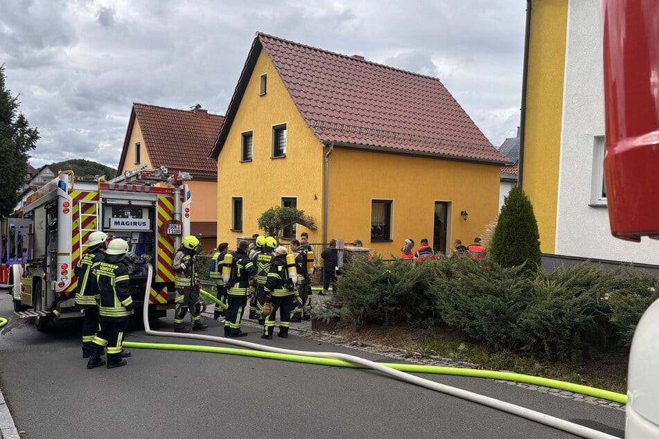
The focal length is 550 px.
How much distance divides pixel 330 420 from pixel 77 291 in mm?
4072

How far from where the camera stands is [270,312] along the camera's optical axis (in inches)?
339

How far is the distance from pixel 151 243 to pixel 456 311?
5.61 meters

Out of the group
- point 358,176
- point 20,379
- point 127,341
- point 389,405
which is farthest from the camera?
point 358,176

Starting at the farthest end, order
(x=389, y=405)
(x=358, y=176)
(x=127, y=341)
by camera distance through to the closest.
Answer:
(x=358, y=176) > (x=127, y=341) > (x=389, y=405)

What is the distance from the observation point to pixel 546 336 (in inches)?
252

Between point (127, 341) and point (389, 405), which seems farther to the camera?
point (127, 341)

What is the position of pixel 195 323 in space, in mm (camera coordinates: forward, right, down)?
(9414, -2311, 1793)

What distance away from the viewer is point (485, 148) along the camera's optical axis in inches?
830

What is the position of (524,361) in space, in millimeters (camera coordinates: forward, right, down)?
(6539, 2325, 1692)

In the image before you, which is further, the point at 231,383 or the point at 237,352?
the point at 237,352

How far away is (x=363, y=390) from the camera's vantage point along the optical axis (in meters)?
5.82

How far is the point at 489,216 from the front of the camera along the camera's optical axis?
69.4 ft

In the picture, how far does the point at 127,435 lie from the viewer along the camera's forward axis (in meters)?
4.67

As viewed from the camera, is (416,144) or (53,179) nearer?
(53,179)

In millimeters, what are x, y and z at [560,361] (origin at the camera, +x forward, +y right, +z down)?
(6398, 2704, 1656)

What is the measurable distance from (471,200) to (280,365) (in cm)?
1505

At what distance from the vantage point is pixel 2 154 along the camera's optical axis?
23.2 meters

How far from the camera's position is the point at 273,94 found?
18953 millimetres

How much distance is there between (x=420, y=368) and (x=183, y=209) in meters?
5.57

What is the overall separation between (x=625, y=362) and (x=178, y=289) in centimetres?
669

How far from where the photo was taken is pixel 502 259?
7.84 meters

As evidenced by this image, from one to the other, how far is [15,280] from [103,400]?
21.1ft
